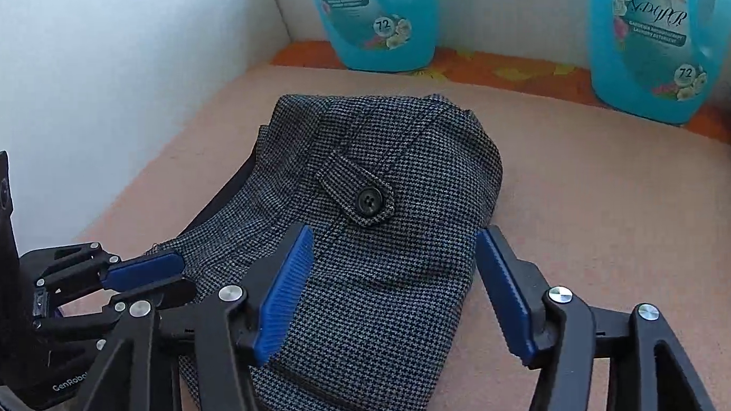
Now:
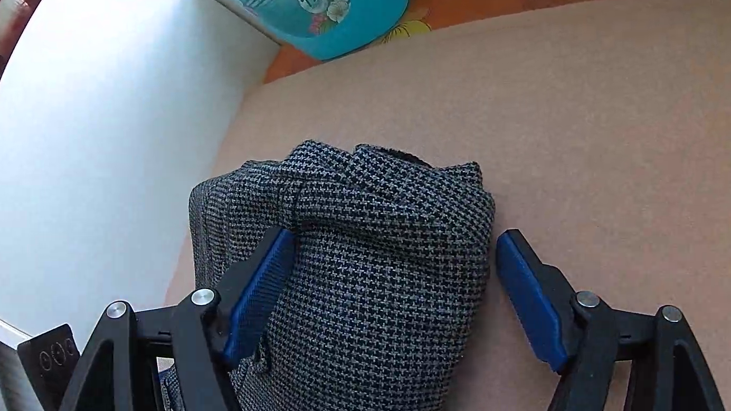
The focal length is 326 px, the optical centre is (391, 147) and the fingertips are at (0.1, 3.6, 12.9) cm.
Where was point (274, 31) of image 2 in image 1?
[325, 28]
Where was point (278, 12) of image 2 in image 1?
[349, 20]
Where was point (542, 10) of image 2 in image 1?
[527, 94]
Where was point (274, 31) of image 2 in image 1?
[325, 28]
